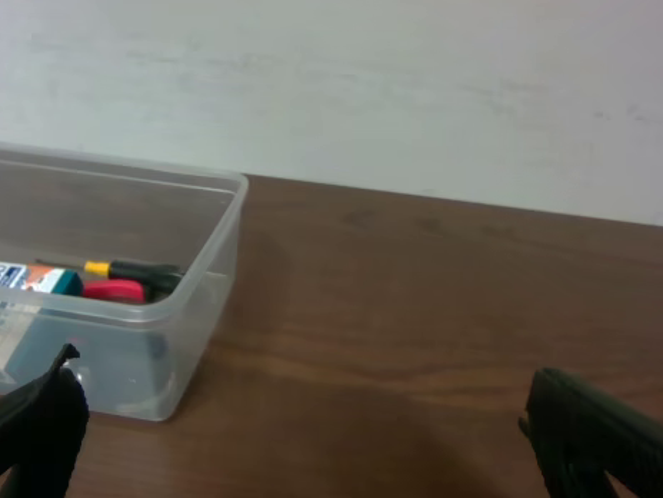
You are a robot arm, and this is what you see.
Could you estimate how far the screwdriver is from the camera?
37.1cm.

gripper has to go left to reach the screwdriver?
Yes.

